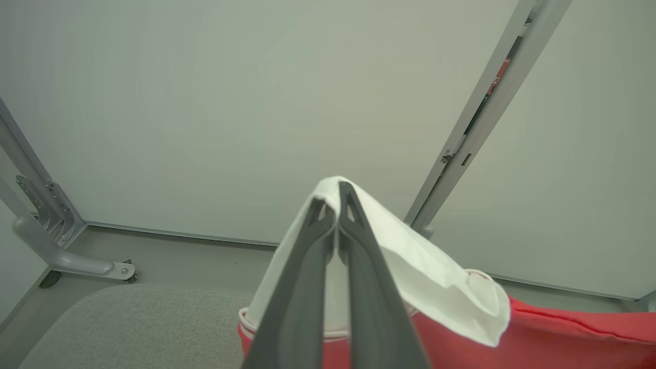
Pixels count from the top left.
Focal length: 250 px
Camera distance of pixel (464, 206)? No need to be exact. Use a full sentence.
The depth at pixel (464, 206) is 66 centimetres.
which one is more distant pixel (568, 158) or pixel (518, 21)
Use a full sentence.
Of pixel (568, 158) and pixel (518, 21), the one farther from the camera is pixel (568, 158).
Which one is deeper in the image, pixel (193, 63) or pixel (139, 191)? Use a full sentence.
Between pixel (139, 191) and pixel (193, 63), the one lying at greater depth is pixel (139, 191).
